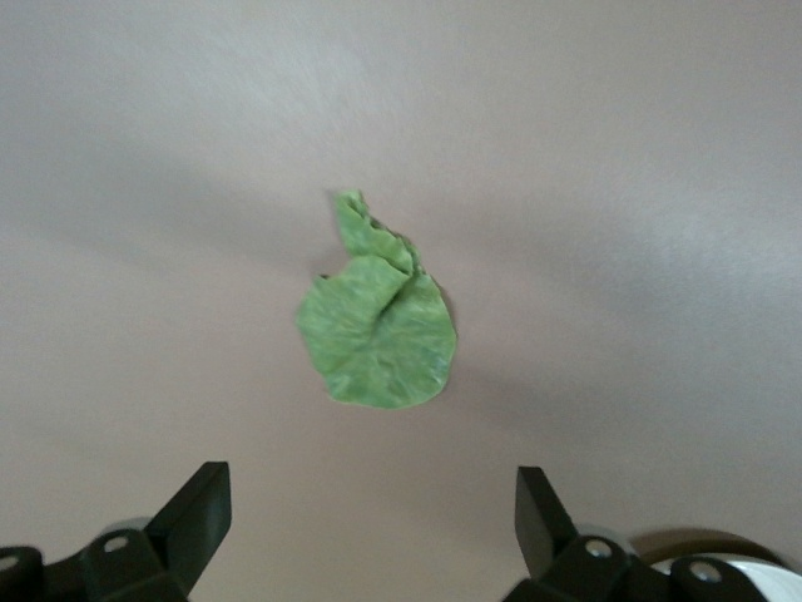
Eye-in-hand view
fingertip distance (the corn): no corn in view
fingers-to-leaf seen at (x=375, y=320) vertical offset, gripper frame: 4 centimeters up
